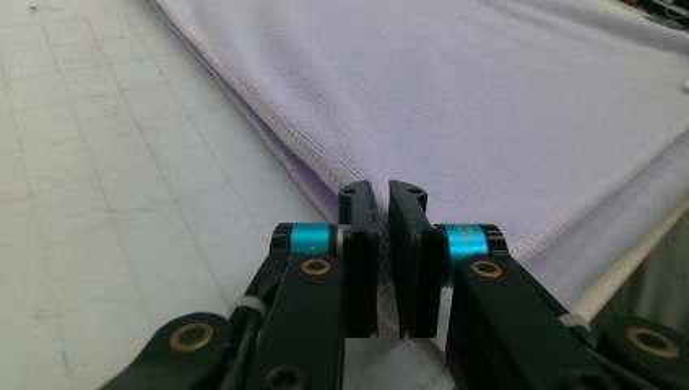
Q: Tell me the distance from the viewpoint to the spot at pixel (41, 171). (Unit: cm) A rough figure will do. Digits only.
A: 12
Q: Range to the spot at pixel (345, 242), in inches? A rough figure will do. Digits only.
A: 3
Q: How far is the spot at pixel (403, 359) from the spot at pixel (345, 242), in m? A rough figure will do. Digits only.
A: 0.05
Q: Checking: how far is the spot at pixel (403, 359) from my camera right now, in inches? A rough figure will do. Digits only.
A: 4
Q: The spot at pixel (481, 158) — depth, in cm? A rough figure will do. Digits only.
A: 18
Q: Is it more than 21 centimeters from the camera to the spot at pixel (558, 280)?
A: no
